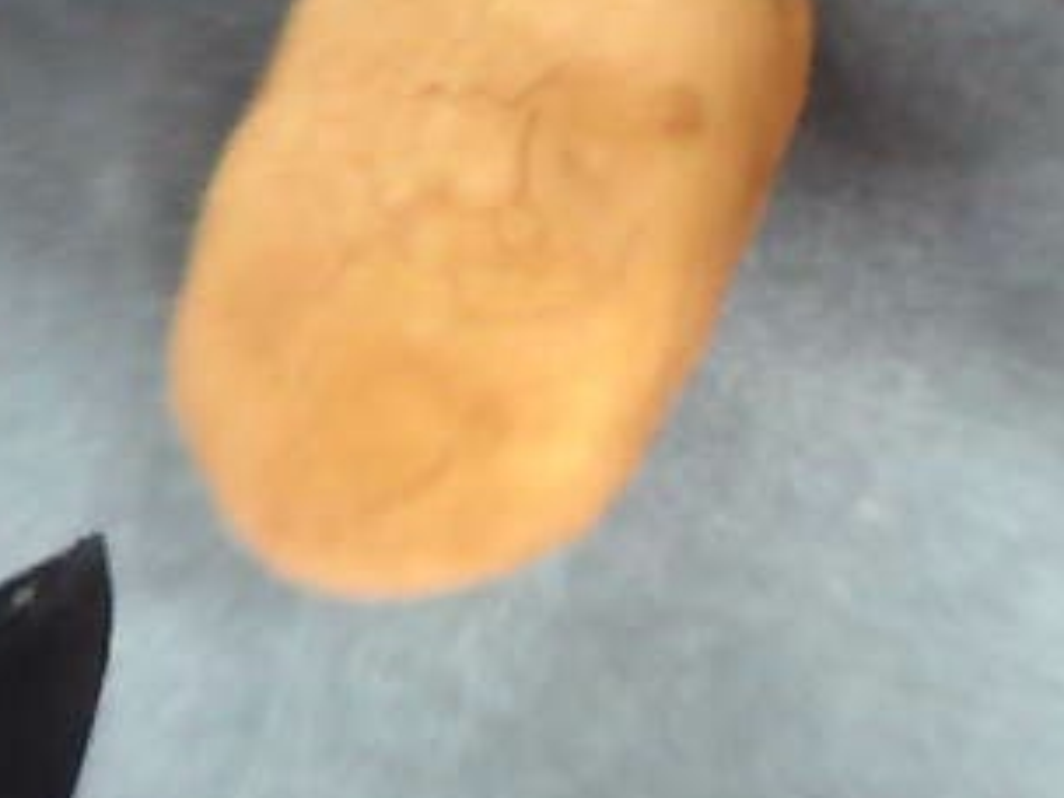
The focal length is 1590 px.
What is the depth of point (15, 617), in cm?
11.3
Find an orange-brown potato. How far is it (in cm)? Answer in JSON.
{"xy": [498, 166], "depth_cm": 15.6}
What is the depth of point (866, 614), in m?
0.212
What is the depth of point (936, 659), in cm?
21.1
